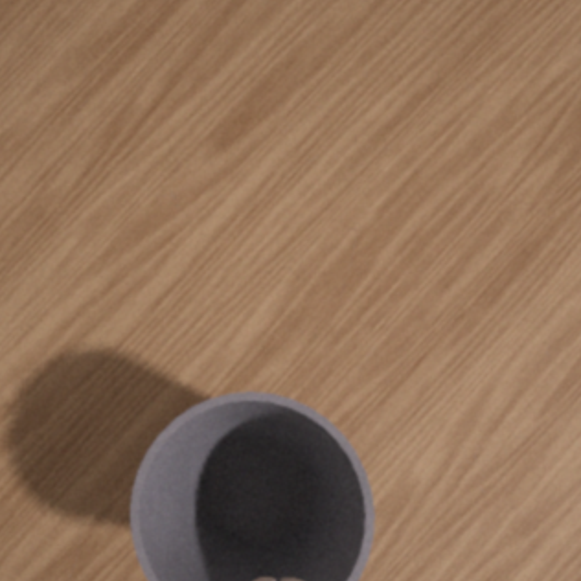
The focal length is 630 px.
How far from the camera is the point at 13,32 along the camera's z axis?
1.194 feet

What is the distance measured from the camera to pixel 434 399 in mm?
320

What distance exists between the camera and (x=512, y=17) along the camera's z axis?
370 millimetres

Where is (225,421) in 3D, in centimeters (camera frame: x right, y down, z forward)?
(-2.6, 5.3, 24.5)

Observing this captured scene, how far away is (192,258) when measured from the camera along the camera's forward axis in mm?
335

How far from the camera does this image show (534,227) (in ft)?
1.124

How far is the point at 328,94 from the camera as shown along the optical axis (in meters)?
0.358

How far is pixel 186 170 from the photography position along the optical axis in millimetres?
346

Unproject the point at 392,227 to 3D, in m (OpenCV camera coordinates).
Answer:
(0.052, -0.032, 0.341)

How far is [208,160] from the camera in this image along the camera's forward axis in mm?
348

